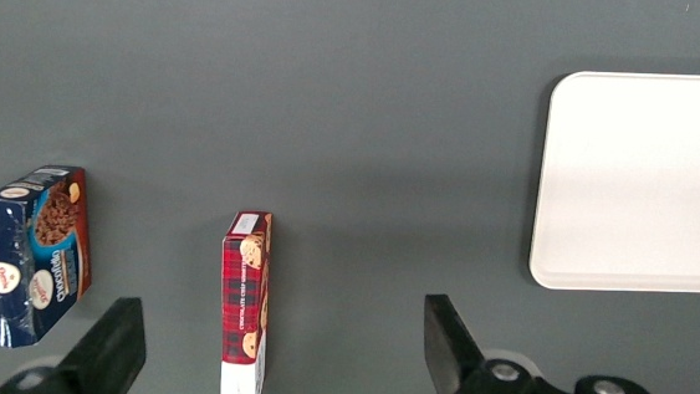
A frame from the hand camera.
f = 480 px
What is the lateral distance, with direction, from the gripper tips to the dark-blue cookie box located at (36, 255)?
27.1 cm left
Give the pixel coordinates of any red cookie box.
(245, 317)
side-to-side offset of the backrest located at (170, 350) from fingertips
no backrest visible
